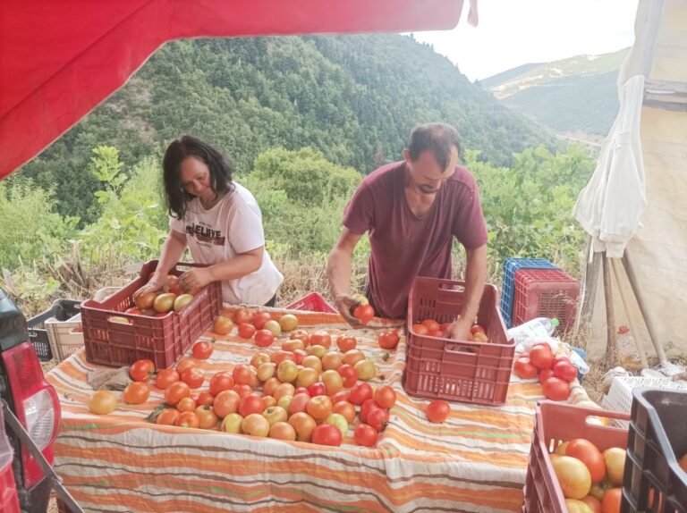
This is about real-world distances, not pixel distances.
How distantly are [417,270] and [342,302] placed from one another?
0.53 m

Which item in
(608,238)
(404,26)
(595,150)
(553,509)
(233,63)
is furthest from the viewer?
(233,63)

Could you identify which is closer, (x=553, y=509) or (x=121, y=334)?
(x=553, y=509)

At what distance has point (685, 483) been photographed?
100 centimetres

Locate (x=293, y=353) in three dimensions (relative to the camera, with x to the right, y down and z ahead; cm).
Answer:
(-26, 51, 271)

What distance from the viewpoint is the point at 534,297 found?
4.52 meters

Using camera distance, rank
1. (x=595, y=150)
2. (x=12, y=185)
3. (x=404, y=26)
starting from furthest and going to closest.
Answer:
1. (x=12, y=185)
2. (x=595, y=150)
3. (x=404, y=26)

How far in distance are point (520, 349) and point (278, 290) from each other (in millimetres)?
3733

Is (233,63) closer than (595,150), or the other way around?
(595,150)

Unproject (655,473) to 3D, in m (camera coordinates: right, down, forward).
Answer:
(0.70, 0.49, 1.16)

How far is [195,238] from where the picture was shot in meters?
3.34

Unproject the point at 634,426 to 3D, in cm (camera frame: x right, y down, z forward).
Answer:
(71, 41, 125)

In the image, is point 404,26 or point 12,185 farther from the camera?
point 12,185

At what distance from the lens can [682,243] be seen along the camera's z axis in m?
4.18

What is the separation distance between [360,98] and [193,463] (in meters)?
14.3

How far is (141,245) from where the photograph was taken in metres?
6.68

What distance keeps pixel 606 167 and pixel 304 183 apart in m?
9.04

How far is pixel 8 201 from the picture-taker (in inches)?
396

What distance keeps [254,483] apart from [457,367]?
1.00 metres

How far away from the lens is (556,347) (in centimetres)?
282

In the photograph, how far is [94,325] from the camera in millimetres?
2645

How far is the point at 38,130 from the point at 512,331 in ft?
8.97

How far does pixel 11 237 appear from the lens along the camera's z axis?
29.2 feet
